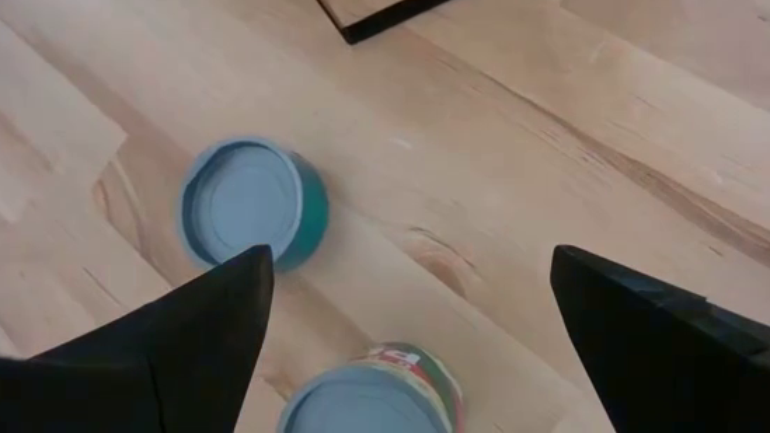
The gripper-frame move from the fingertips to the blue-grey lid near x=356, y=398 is 0.018 m to the left, 0.070 m down and 0.027 m forward.
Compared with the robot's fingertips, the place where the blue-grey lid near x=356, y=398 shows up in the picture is lower.
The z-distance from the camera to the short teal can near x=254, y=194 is 0.211 m.
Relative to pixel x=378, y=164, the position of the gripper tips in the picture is lower.
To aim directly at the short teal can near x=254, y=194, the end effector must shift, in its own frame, down.
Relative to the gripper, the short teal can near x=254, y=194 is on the left.
